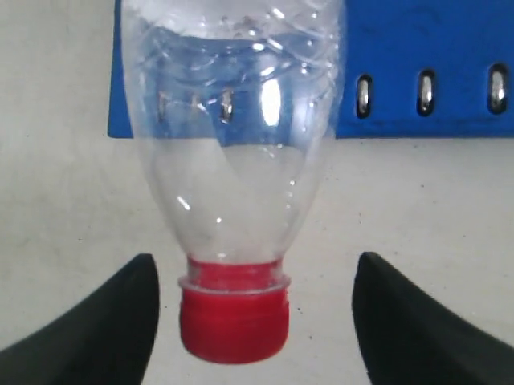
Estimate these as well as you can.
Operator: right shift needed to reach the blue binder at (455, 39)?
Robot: yep
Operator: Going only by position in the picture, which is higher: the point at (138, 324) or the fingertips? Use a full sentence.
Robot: In the picture, the fingertips appear higher than the point at (138, 324).
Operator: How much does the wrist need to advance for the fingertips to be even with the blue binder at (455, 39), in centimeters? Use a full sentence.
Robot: The fingertips would draw level with the blue binder at (455, 39) after a forward move of 2.6 cm.
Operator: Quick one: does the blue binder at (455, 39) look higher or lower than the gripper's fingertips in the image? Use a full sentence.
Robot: The blue binder at (455, 39) is higher in the image.
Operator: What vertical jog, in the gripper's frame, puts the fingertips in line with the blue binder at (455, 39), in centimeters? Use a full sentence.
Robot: In the tool frame, the vertical correction needed to align with the blue binder at (455, 39) is 6.9 cm up.
